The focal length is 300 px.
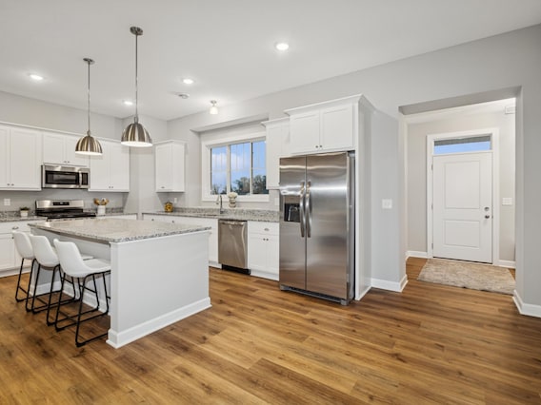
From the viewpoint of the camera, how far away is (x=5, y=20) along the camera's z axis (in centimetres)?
273

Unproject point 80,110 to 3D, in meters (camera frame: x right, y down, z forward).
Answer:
(-3.64, -1.76, 5.50)

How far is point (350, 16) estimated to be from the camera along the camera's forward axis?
9.27 ft

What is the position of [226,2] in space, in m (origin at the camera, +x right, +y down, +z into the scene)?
(-0.39, -1.76, 2.58)

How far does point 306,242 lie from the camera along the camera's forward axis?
11.9ft

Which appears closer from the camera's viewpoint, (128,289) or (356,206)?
(128,289)

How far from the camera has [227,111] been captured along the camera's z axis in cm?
539

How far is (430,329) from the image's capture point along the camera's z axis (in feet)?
9.22

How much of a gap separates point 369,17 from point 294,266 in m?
2.79

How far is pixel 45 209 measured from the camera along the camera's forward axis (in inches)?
195

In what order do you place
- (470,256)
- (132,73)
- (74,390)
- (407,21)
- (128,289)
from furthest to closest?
(470,256) → (132,73) → (407,21) → (128,289) → (74,390)

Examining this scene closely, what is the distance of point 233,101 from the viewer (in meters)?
5.19

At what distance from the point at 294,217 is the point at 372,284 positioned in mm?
1413

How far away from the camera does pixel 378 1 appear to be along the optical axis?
8.59ft

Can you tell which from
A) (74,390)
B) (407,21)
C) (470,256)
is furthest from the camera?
(470,256)

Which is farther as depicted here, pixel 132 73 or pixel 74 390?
pixel 132 73

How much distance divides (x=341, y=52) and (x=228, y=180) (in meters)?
3.23

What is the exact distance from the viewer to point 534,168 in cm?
306

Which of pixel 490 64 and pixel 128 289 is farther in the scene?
pixel 490 64

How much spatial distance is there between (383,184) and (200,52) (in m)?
2.78

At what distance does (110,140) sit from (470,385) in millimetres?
6241

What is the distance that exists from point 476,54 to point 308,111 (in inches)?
73.9

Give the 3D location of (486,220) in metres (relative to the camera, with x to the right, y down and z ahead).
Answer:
(3.80, 0.31, 5.40)
